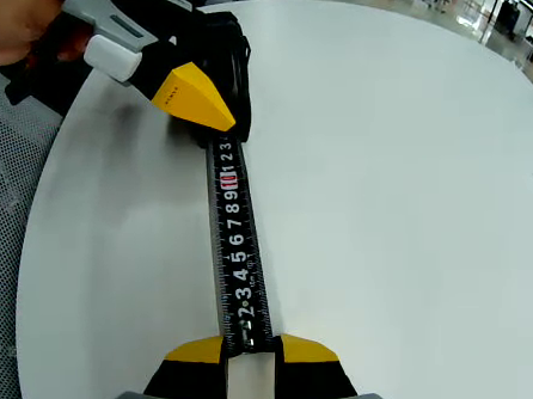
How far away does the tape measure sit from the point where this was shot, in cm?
10.7
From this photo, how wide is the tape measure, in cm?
2.2
